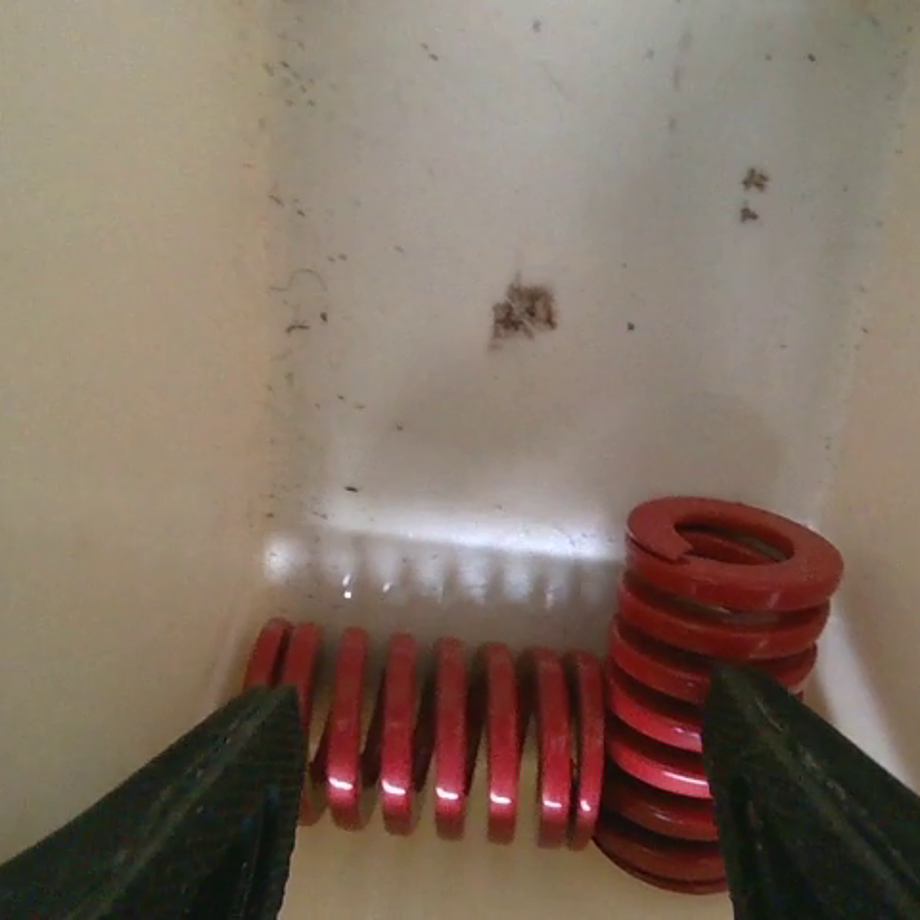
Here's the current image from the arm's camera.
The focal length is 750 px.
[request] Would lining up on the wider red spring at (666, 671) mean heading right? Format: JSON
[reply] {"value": true}
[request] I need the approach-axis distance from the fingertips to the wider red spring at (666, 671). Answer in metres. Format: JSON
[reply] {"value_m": 0.010}
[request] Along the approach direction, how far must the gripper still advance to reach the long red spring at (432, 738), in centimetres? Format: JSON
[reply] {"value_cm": 1.1}
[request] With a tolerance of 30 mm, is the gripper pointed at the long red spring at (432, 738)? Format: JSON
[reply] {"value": true}
